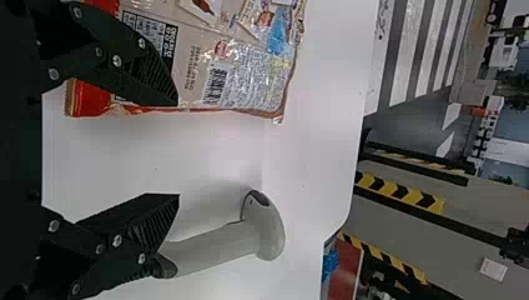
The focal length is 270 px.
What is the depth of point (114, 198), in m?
0.24
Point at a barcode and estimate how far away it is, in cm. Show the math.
Position in the image: (215, 84)
Edge pixels: (211, 104), (219, 68)
Span in pixels = √((219 − 211)² + (104 − 68)²) = 37 px
True span ≈ 3.0 cm
Depth = focal length × true span ÷ span in pixels = 270 × 3.0 ÷ 37 = 21.9 cm
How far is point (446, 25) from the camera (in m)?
3.82
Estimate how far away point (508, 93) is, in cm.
1040.5
